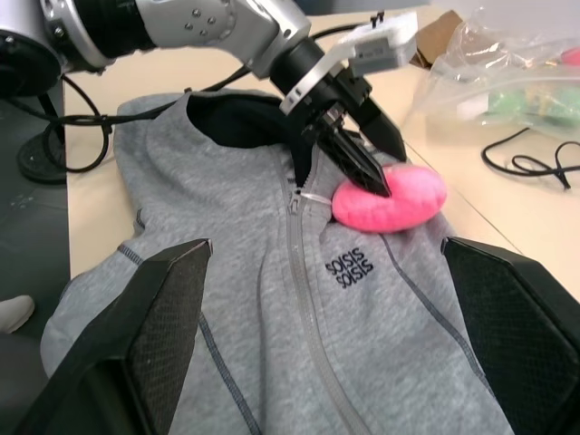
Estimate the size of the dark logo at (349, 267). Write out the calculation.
True size ~ 2.4 cm
Edges: (340, 255), (360, 280)
Size in pixels = sqrt((360 - 340)**2 + (280 - 255)**2) = 32 px
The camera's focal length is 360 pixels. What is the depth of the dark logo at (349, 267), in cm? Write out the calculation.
Depth = focal length * true size / size in pixels = 360 * 2.4 / 32 = 27.0 cm
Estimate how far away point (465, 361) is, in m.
0.214
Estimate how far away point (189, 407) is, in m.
0.200
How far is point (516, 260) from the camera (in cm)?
7.4
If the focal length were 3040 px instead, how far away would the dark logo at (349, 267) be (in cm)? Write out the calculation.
Depth = focal length * true size / size in pixels = 3040 * 2.4 / 32 = 228.0 cm
